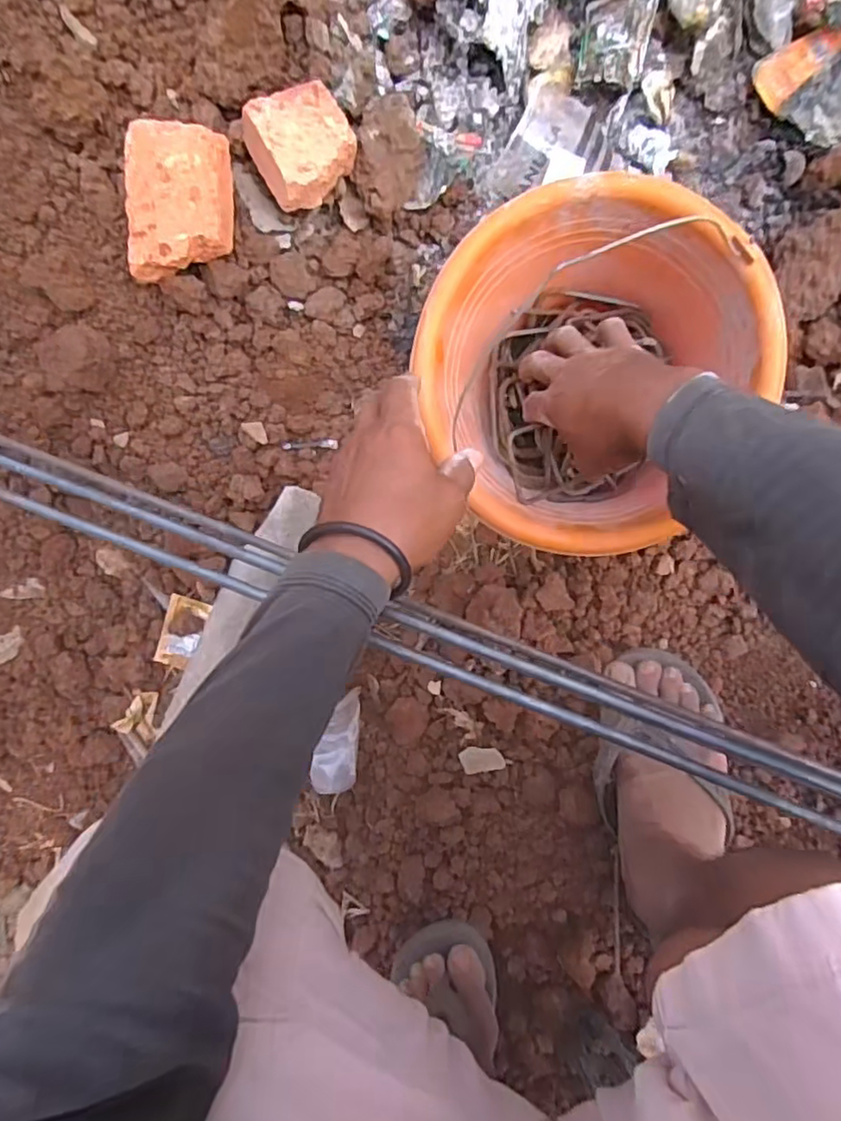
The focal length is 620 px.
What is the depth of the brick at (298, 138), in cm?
54.5
